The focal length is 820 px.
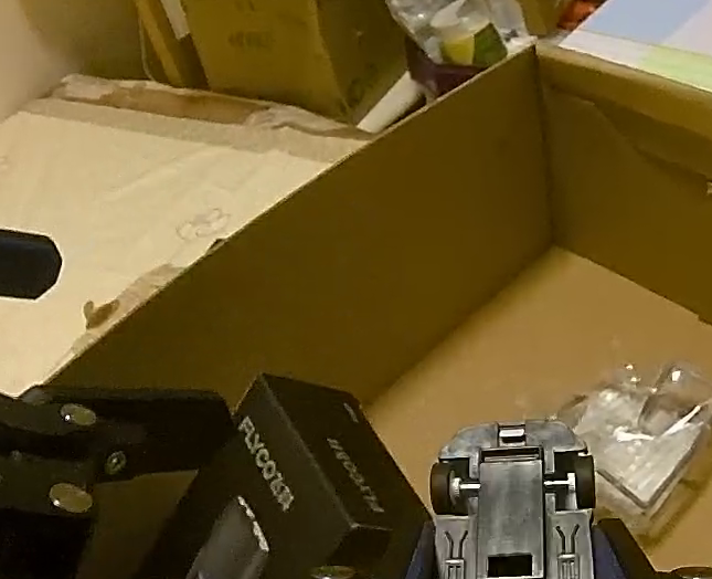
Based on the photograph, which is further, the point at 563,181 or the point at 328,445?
the point at 563,181

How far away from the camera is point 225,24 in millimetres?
1172

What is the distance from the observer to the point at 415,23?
110.4 cm

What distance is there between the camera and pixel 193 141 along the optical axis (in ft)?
3.959

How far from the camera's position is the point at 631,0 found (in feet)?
2.153

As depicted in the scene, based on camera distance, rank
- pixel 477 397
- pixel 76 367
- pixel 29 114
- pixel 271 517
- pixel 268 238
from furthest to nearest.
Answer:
pixel 29 114 → pixel 477 397 → pixel 268 238 → pixel 76 367 → pixel 271 517

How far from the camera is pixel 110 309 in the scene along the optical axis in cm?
96.9

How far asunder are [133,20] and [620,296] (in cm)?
134.1

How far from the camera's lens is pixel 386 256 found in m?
0.368

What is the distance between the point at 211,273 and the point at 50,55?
54.70 inches

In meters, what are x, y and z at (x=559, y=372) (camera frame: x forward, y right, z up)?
(0.384, 0.097, -0.040)

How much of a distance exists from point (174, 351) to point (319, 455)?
0.088 metres

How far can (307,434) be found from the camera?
0.845ft

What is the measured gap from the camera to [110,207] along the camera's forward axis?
1.141 meters

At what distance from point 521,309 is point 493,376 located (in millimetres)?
46

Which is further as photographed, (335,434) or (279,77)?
(279,77)

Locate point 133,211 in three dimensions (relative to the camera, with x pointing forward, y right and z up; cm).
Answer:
(111.5, -31.2, 10.8)

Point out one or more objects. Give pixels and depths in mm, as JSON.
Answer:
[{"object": "toy car", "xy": [513, 549], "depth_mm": 112}, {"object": "cardboard box", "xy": [469, 196], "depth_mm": 388}, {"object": "FLYCO box", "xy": [315, 461], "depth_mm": 245}]
